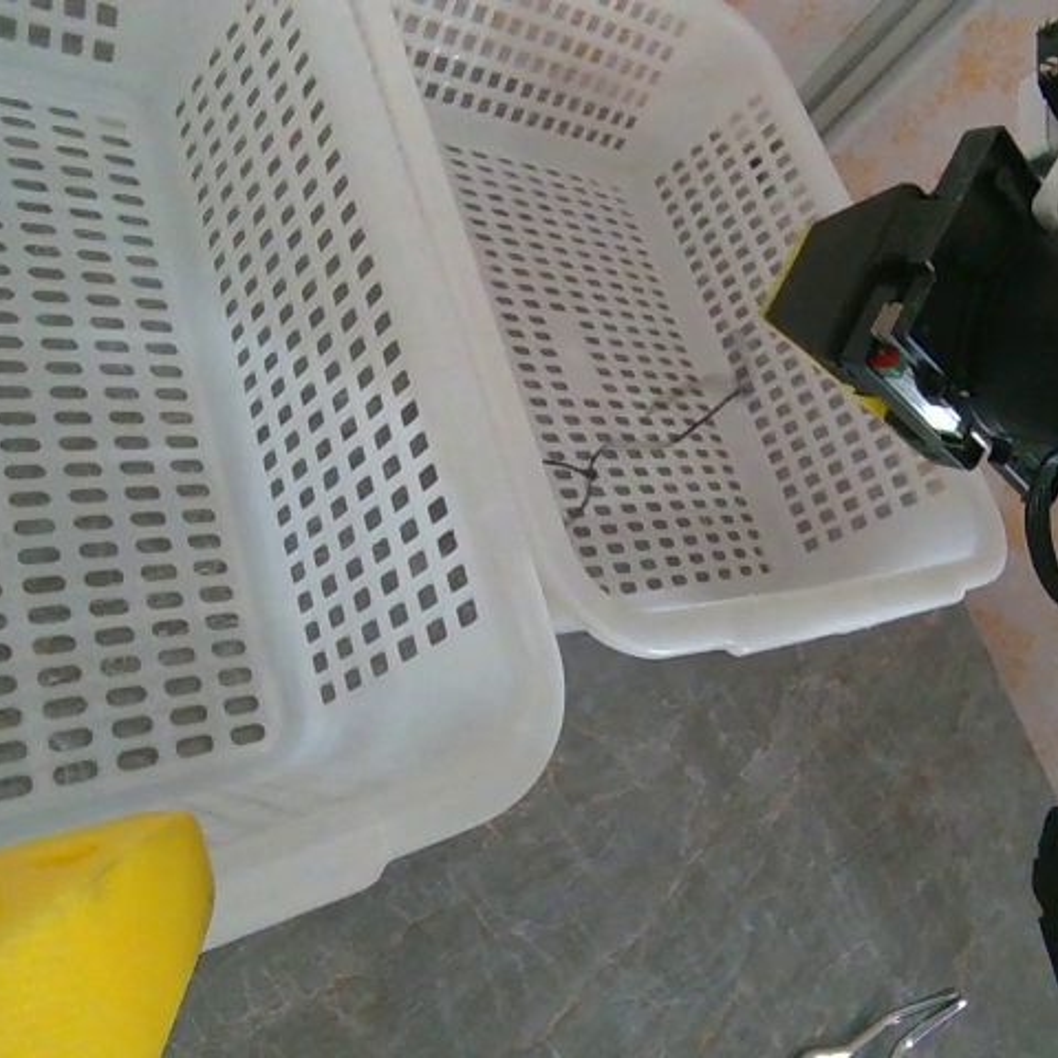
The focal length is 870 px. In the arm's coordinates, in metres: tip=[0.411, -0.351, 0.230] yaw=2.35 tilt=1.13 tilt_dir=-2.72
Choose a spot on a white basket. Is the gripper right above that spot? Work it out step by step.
White basket: at (223, 583)
Spot straight below the gripper: (173, 983)
Gap right in the picture ≈ -0.015 m, ignoring height (the point only appears right of the landing spot because of the viewpoint)
Gap up in the picture ≈ 0.117 m
Picture right, in the arm's axes = (cos(yaw), sin(yaw)) = (cos(2.35), sin(2.35)) = (-0.703, 0.711)
Picture up, in the arm's axes = (-sin(yaw), cos(yaw)) = (-0.711, -0.703)
Move = gap right × picture right + gap up × picture up = -0.015 × (-0.703, 0.711) + 0.117 × (-0.711, -0.703) = (-0.073, -0.093) m
Goal = tip + move = (0.411, -0.351) + (-0.073, -0.093) = (0.338, -0.444) m
Length of the move = √((-0.073)² + (-0.093)²) = 0.118 m
Lined up (within 0.02 m)? 0.118 ≥ 0.02, so no
